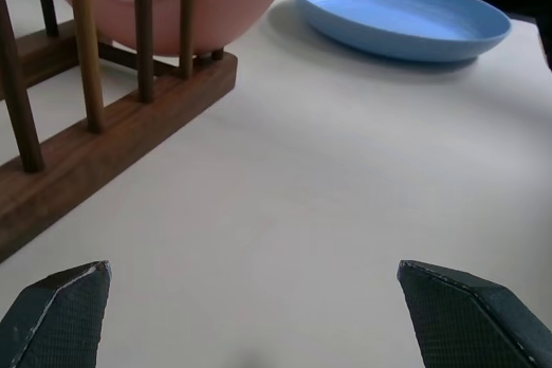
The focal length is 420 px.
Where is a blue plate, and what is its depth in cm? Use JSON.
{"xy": [405, 21], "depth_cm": 40.3}
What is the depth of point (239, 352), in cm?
14.0
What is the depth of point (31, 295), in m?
0.074
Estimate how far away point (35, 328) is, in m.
0.065
